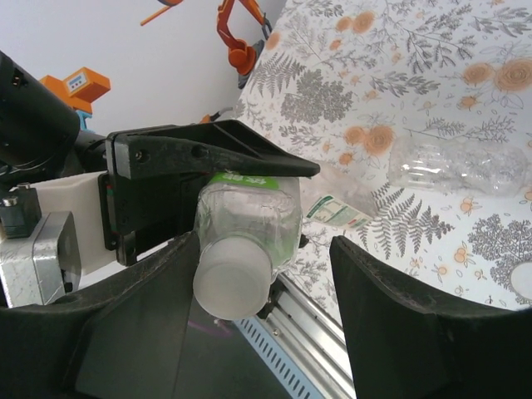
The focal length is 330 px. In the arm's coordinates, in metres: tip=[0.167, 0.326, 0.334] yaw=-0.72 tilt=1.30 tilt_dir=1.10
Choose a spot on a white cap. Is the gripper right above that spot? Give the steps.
White cap: at (234, 286)
Where the gripper would land: (263, 240)
Error right in the picture ≈ -0.003 m
Error up in the picture ≈ -0.021 m
Picture right, in the arm's axes = (cos(yaw), sin(yaw)) = (cos(-0.72), sin(-0.72)) = (0.752, -0.659)
Picture up, in the arm's axes = (-sin(yaw), cos(yaw)) = (0.659, 0.752)
Move = error right × picture right + error up × picture up = -0.003 × (0.752, -0.659) + (-0.021) × (0.659, 0.752) = (-0.016, -0.014) m
New position = tip + move = (0.167, 0.326) + (-0.016, -0.014) = (0.151, 0.312) m
Length of the move = √((-0.016)² + (-0.014)²) = 0.021 m
Lined up (within 0.02 m)? 0.021 ≥ 0.02, so no
